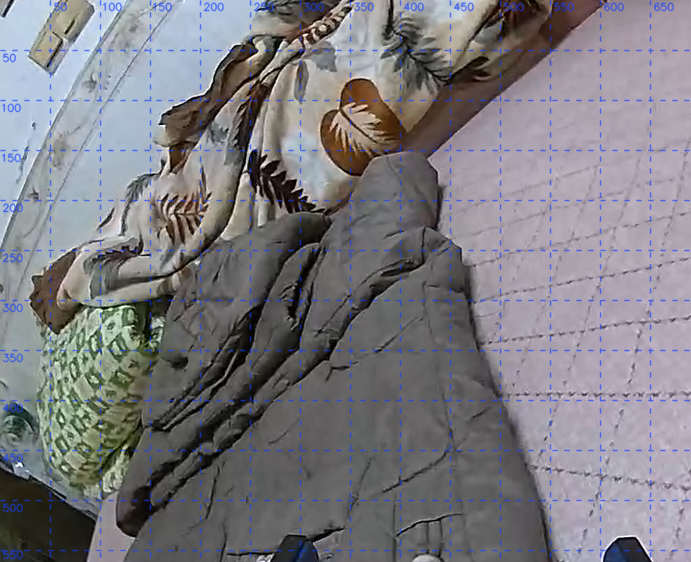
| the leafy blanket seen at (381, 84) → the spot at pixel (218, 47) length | 0.491 m |
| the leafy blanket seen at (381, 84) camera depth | 0.635 m |
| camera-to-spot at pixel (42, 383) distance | 1.049 m |
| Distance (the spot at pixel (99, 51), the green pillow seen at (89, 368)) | 0.627 m |
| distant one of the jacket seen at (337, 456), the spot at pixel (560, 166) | the spot at pixel (560, 166) |
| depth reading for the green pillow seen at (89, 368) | 0.859 m |
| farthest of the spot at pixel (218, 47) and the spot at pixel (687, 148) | the spot at pixel (218, 47) |
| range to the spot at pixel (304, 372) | 0.426 m |
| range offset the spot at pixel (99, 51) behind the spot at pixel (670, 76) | 0.653 m |
